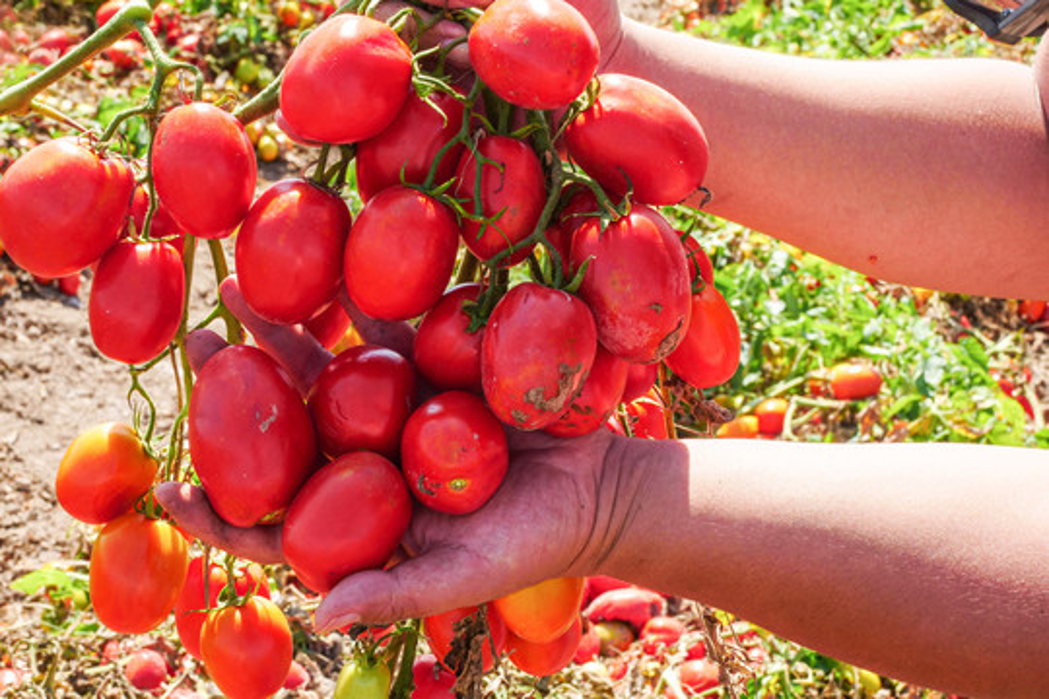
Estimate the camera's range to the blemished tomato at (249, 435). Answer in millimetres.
Around 633 mm.
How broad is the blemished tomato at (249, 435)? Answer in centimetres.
My estimate is 5.0 cm.
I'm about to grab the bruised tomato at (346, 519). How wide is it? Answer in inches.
That'd be about 1.7 in.
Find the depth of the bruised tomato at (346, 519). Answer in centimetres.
I'd say 61.5 cm.
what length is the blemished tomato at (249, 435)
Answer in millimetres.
It measures roughly 71 mm.
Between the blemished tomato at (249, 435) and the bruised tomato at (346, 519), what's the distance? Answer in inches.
Just about 2.1 in.
